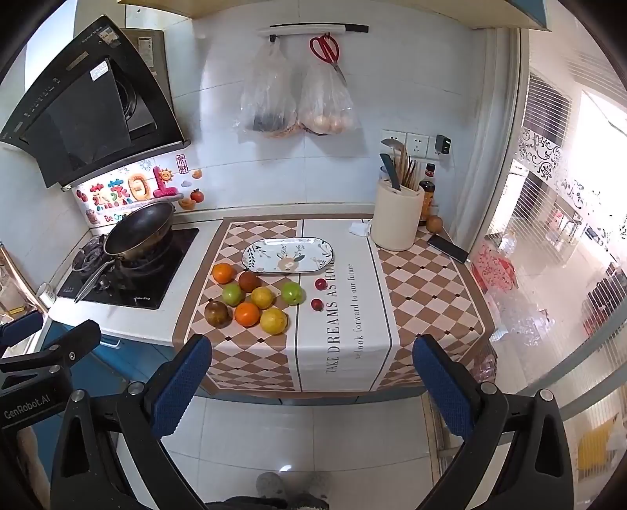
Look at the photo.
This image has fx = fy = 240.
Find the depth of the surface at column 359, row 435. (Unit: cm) 97.8 cm
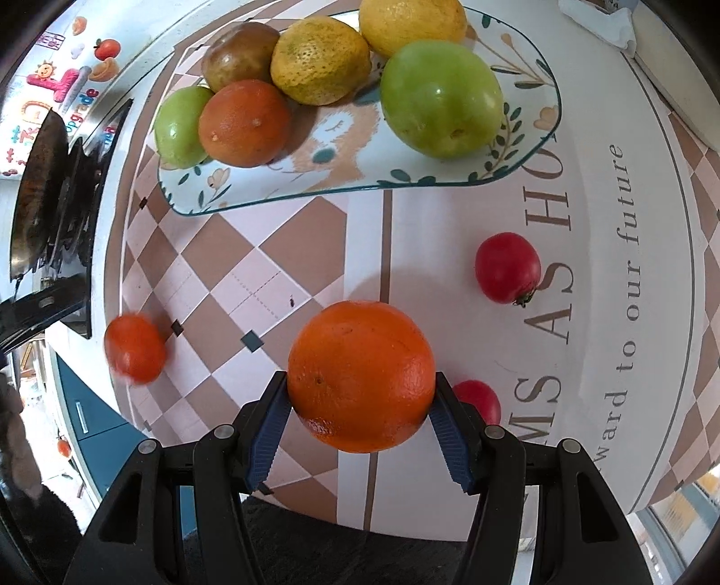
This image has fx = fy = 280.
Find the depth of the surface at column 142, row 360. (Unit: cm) 16.5 cm
